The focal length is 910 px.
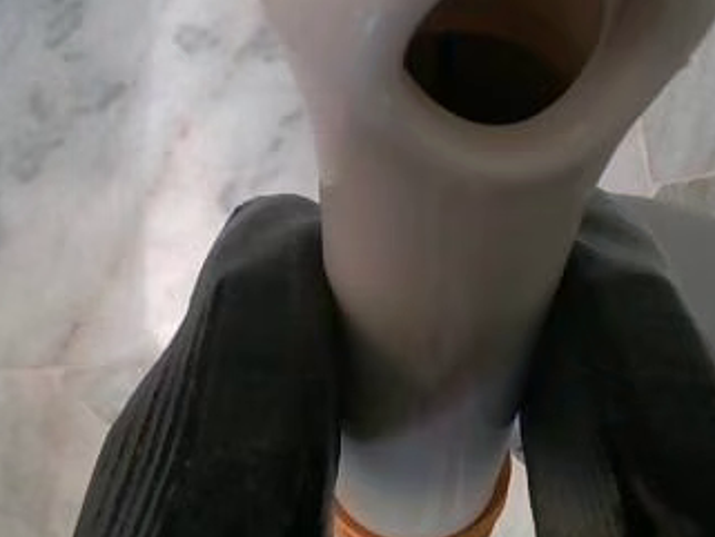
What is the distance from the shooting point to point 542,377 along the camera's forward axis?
0.082 meters

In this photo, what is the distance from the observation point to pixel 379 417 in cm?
8.6

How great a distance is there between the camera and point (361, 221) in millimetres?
69

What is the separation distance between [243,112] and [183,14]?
8.4 cm

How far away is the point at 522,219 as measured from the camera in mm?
67

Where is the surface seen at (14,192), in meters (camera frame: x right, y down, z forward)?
(-0.254, -0.056, 0.674)

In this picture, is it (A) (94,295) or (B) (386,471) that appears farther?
(A) (94,295)

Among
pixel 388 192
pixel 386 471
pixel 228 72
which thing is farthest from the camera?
pixel 228 72

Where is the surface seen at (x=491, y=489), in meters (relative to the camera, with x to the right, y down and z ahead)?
(0.015, 0.025, 0.106)

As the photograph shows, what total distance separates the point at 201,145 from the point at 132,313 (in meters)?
0.136

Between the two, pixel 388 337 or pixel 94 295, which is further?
pixel 94 295

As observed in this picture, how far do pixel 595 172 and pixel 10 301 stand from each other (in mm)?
679

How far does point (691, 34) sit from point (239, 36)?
2.026 ft

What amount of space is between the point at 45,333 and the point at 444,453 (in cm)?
64.5

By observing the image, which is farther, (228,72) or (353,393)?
(228,72)

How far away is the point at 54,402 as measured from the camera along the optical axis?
2.294 ft

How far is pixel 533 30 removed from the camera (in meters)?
0.064

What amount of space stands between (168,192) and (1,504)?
27.2 cm

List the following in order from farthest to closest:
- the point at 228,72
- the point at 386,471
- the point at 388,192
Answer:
the point at 228,72 → the point at 386,471 → the point at 388,192

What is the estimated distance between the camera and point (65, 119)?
0.665m

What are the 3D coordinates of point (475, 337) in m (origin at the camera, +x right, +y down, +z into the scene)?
(0.010, 0.006, 0.076)

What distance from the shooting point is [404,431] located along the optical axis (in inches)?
3.43

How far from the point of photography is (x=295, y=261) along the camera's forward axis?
0.077 meters
